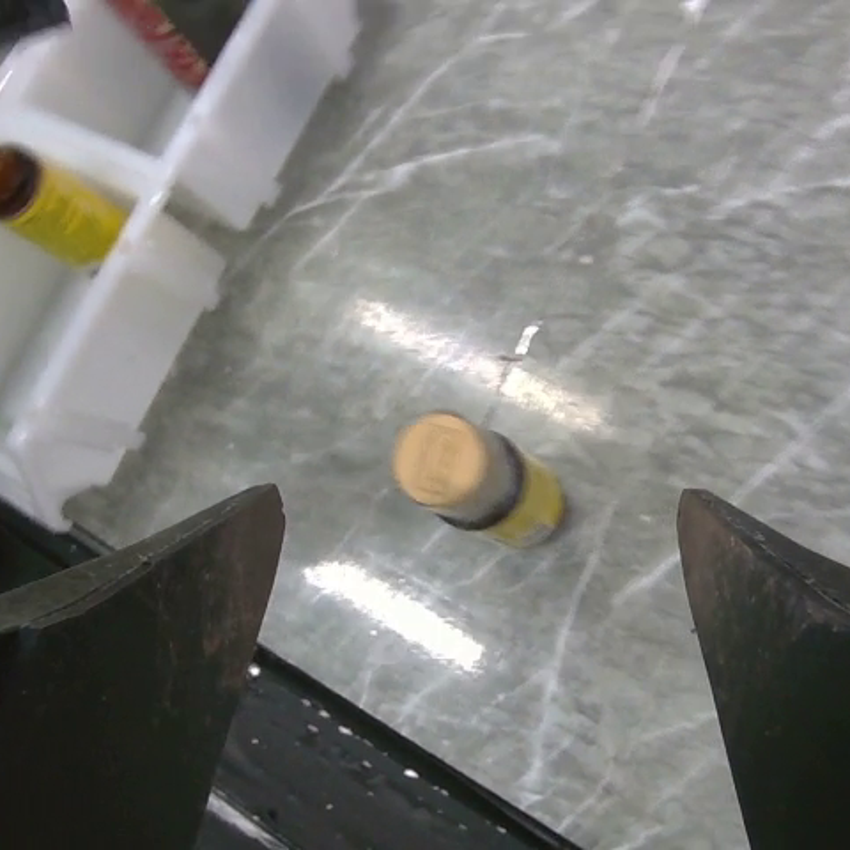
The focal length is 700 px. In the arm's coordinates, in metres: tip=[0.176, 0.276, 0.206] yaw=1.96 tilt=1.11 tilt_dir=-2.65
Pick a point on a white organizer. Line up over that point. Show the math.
White organizer: pixel (55, 434)
Spot straight below the gripper: (581, 549)
Offset right in the image ≈ -0.243 m
Offset up in the image ≈ 0.052 m
Image right, in the arm's axes = (cos(yaw), sin(yaw)) = (cos(1.96), sin(1.96)) = (-0.379, 0.925)
Image up, in the arm's axes = (-sin(yaw), cos(yaw)) = (-0.925, -0.379)
Move = offset right * image right + offset up * image up = -0.243 * (-0.379, 0.925) + 0.052 * (-0.925, -0.379) = (0.044, -0.244) m
New position = tip + move = (0.176, 0.276) + (0.044, -0.244) = (0.220, 0.032) m
Distance to move = sqrt(0.044^2 + (-0.244)^2) = 0.248 m
Lined up before the move (within 0.02 m)? 0.248 >= 0.02, so no
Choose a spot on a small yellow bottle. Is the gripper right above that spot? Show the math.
Small yellow bottle: pixel (461, 470)
Spot straight below the gripper: (581, 549)
Offset right in the image ≈ -0.018 m
Offset up in the image ≈ 0.016 m
Image right, in the arm's axes = (cos(yaw), sin(yaw)) = (cos(1.96), sin(1.96)) = (-0.379, 0.925)
Image up, in the arm's axes = (-sin(yaw), cos(yaw)) = (-0.925, -0.379)
Move = offset right * image right + offset up * image up = -0.018 * (-0.379, 0.925) + 0.016 * (-0.925, -0.379) = (-0.008, -0.023) m
New position = tip + move = (0.176, 0.276) + (-0.008, -0.023) = (0.168, 0.253) m
Distance to move = sqrt((-0.008)^2 + (-0.023)^2) = 0.024 m
Lined up (within 0.02 m)? 0.024 >= 0.02, so no
